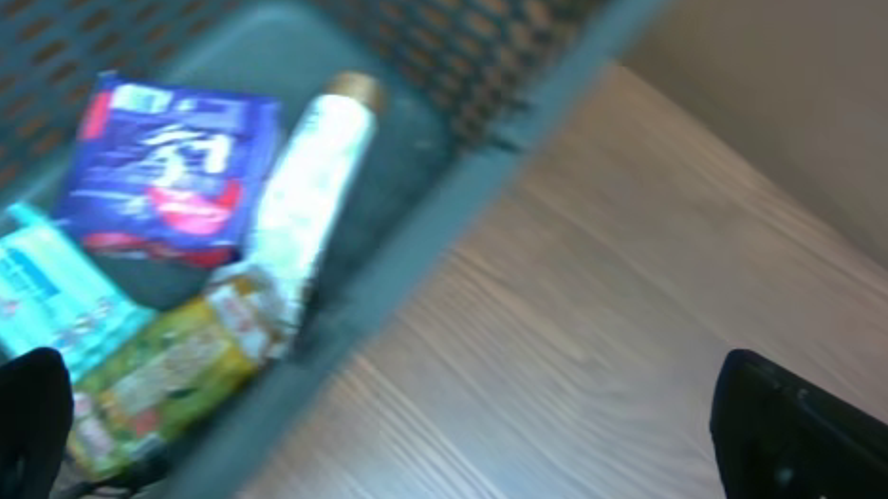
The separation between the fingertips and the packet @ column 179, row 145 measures 14 in.
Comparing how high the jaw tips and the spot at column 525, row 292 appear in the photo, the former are lower.
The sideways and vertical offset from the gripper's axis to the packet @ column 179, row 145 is 5 in left and 4 in down.
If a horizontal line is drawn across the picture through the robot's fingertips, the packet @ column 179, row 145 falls above it.
